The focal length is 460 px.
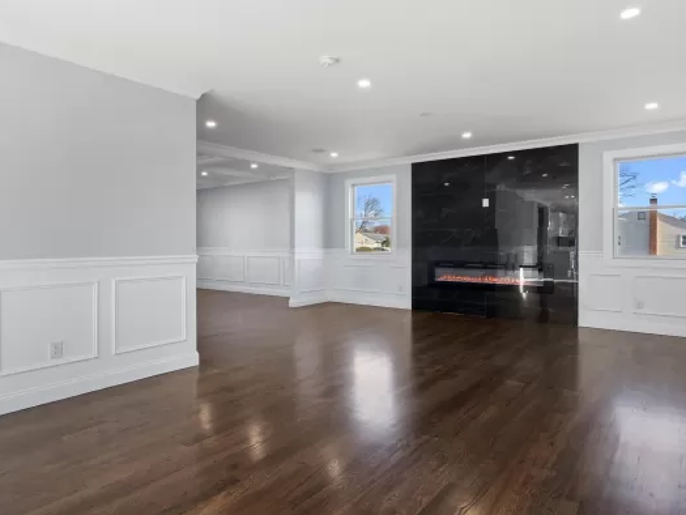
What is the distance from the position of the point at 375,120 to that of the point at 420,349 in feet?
8.43

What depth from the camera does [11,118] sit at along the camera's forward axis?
116 inches

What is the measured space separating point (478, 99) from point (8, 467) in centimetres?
449

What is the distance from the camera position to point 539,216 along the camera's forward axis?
6.36 m

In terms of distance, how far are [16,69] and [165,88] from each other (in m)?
1.08

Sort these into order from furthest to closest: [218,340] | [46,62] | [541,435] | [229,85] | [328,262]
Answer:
[328,262]
[218,340]
[229,85]
[46,62]
[541,435]

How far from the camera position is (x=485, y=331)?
226 inches

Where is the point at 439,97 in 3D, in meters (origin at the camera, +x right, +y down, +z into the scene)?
(0.92, -1.52, 4.35)

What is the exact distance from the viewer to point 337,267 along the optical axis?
8.46 metres

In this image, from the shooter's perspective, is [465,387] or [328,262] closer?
[465,387]

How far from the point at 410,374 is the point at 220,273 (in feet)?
25.4

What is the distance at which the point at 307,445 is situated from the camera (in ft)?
8.13

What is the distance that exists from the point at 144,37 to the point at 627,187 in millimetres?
5626

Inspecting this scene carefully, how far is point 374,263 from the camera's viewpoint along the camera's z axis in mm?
8003

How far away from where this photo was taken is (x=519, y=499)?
197 centimetres

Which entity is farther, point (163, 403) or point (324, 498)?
point (163, 403)

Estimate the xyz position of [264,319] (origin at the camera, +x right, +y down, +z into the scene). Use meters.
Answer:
(-1.14, 0.89, 6.60)

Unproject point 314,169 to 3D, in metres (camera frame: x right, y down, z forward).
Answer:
(-0.52, -1.58, 8.16)

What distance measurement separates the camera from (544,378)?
3.73 m

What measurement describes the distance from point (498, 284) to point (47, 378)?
562 cm

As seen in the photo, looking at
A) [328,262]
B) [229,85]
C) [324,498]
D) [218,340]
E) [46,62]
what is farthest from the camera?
[328,262]

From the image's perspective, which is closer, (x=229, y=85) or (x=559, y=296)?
(x=229, y=85)

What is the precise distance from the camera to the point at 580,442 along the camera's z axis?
100 inches
